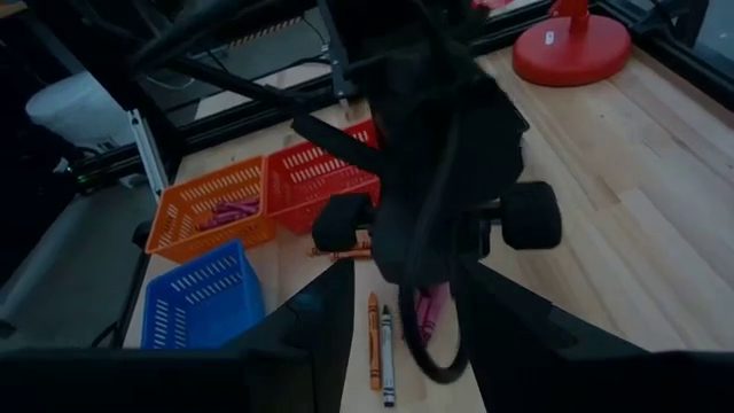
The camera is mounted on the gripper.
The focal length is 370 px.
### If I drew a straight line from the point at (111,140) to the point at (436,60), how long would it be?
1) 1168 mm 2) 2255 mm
2)

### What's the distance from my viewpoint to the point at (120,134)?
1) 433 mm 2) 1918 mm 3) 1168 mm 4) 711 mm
2)

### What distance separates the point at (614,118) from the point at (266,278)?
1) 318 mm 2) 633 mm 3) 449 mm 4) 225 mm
3)

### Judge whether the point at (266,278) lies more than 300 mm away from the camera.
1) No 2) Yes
2)

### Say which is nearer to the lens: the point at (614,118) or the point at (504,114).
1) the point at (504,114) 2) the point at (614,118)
1)

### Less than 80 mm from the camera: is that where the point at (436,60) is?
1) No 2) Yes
1)

